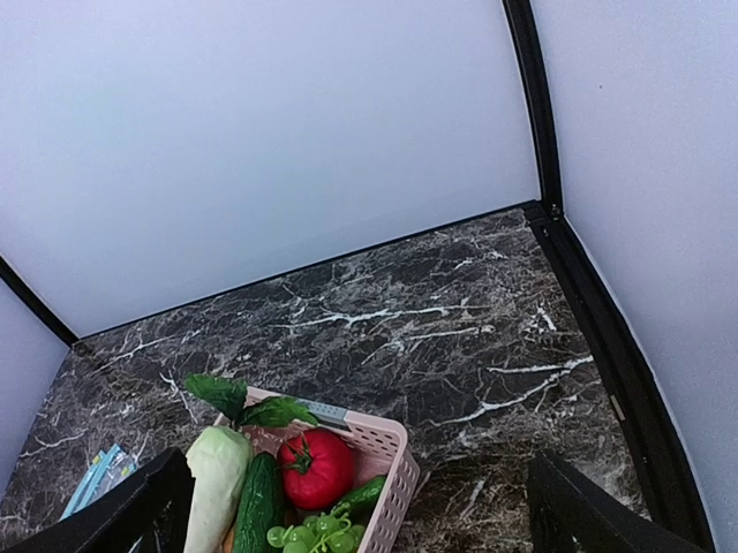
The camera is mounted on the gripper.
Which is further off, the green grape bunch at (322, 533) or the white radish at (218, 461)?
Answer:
Looks like the white radish.
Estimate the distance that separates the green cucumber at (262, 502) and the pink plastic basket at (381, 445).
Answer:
About 120 millimeters.
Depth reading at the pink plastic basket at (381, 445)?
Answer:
That's 343 millimeters.
